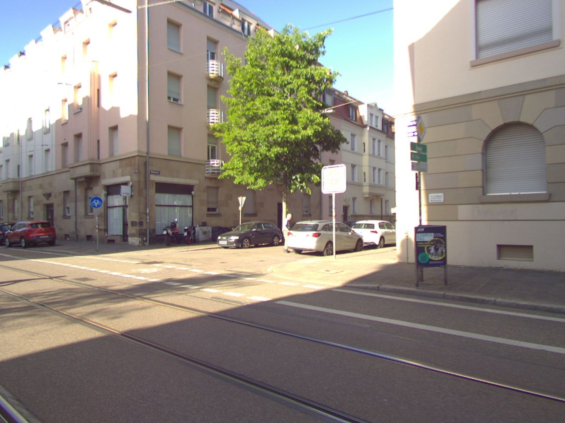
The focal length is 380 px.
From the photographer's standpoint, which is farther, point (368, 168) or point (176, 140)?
point (368, 168)

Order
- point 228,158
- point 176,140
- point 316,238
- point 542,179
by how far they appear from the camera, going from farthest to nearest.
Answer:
point 228,158 > point 176,140 > point 316,238 > point 542,179

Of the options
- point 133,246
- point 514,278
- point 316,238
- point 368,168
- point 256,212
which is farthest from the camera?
point 368,168

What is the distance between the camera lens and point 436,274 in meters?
9.48

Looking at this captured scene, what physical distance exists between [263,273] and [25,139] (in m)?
32.5

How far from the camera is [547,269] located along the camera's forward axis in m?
9.68

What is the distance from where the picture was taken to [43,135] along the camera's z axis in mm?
30336

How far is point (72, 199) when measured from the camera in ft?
87.6

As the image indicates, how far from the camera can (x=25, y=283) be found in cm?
878

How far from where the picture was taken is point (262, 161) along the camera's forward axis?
23406 mm

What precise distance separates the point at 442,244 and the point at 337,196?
30855mm

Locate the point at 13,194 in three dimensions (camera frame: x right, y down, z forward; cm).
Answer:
(-2517, -156, 3434)

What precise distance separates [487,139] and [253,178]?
45.1 feet

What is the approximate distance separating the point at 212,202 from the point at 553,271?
20.2 metres

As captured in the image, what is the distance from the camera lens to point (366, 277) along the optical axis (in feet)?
31.0

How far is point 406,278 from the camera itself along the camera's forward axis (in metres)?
8.99

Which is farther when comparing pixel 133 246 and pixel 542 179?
pixel 133 246

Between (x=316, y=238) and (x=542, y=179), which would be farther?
(x=316, y=238)

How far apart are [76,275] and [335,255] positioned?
937 centimetres

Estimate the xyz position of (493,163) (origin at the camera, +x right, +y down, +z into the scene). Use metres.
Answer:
(5.74, -1.27, 10.81)

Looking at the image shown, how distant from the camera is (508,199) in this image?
10.3 meters

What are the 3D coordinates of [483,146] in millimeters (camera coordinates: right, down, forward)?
(5475, -1737, 10793)

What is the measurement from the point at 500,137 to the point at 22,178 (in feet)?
122
